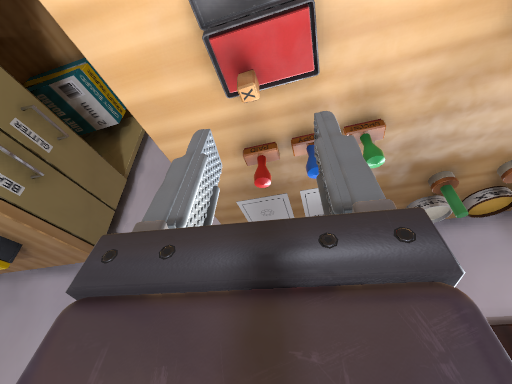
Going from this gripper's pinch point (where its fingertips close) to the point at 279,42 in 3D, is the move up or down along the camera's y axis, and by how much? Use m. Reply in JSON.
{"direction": "up", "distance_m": 0.120}

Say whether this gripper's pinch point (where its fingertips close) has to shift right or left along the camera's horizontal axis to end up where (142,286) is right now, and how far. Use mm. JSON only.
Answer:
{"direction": "left", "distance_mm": 33}

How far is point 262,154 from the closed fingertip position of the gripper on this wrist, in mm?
220

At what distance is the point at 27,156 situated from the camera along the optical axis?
0.600m

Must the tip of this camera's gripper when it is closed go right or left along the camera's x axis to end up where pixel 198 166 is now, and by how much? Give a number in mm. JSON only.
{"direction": "left", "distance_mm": 33}

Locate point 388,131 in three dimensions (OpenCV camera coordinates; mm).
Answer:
(195, -89, 360)

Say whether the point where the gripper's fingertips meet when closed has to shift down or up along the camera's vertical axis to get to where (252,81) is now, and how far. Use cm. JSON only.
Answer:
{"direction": "up", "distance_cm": 8.2}

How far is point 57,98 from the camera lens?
0.934 metres

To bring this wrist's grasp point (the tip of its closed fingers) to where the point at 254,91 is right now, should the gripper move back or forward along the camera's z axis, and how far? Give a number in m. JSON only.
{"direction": "forward", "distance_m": 0.105}

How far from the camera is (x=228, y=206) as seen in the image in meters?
0.516

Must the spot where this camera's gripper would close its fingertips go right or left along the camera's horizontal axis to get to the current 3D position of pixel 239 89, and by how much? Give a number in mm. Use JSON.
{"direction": "left", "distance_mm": 22}

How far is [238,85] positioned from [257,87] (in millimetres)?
21

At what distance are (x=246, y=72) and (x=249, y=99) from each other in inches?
1.19

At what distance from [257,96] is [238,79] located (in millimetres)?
28

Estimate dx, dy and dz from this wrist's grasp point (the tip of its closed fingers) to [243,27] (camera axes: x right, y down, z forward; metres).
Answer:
(-0.017, -0.128, 0.086)

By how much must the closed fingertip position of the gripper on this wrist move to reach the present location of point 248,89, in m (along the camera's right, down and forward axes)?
(-0.013, -0.075, 0.103)

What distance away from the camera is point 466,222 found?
0.570 meters

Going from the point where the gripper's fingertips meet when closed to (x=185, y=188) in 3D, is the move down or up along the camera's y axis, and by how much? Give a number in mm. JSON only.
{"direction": "down", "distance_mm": 30}

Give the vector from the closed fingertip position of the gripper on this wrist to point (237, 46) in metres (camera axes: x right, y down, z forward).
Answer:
(-0.024, -0.117, 0.099)

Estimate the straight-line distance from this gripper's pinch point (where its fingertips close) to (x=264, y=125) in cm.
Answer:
20.7
